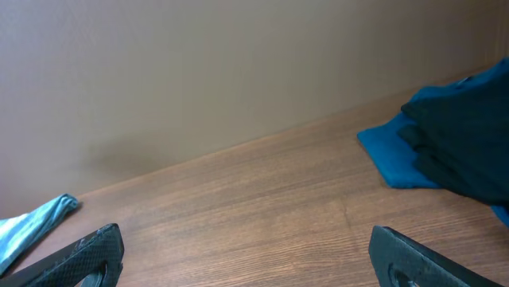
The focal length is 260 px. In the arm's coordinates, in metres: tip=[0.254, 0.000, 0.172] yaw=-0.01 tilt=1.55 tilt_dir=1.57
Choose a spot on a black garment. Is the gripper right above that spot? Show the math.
Black garment: pixel (458, 136)
Spot straight below the gripper: below the picture
Offset right in the picture ≈ 0.219 m
Offset up in the picture ≈ 0.216 m
Picture right, in the arm's axes = (cos(yaw), sin(yaw)) = (cos(-0.01), sin(-0.01)) = (1.000, -0.010)
Picture up, in the arm's axes = (-sin(yaw), cos(yaw)) = (0.010, 1.000)
Move = offset right * picture right + offset up * picture up = 0.219 * (1.000, -0.010) + 0.216 * (0.010, 1.000) = (0.221, 0.214) m
Target = tip + move = (0.254, 0.000) + (0.221, 0.214) = (0.475, 0.214) m
Length of the move = sqrt(0.221^2 + 0.214^2) = 0.308 m
Lined up (within 0.02 m)? 0.308 >= 0.02, so no
